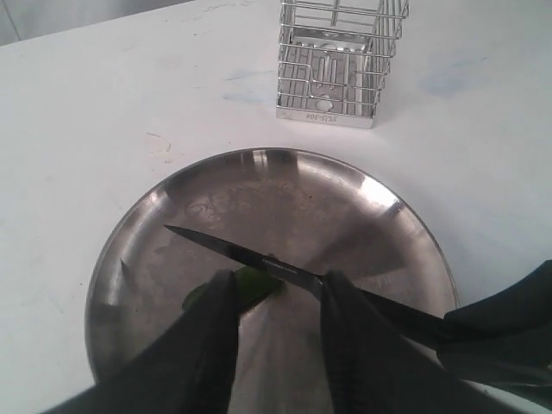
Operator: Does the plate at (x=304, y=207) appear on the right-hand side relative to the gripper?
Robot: Yes
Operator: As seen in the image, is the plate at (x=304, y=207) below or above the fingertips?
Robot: Above.
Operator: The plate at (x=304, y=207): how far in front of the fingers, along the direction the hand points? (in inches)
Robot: About 9.3 in.
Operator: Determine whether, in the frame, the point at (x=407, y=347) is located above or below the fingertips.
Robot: Below.
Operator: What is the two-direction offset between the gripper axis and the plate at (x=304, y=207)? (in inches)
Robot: Right: 0.9 in, then down: 2.8 in.
